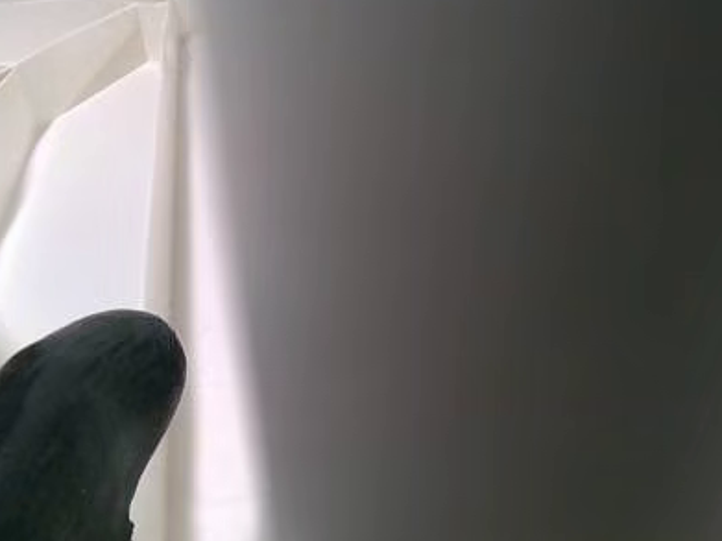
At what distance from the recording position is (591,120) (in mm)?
93

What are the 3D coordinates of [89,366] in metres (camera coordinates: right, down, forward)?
(-0.028, 0.010, 0.075)

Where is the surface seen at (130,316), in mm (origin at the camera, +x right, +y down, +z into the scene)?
(-30, 6, 96)

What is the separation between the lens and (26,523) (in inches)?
2.47

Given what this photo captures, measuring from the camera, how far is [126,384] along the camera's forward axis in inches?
2.96

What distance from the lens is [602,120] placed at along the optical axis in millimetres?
92

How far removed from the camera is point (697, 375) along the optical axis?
0.10 meters

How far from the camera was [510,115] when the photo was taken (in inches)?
4.08

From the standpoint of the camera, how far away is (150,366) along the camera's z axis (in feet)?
0.27

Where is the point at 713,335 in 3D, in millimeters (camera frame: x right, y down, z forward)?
(45, 8, 97)

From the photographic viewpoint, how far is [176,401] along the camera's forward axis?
4.00 inches

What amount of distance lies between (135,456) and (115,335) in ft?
0.05

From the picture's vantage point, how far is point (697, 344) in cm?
9.7
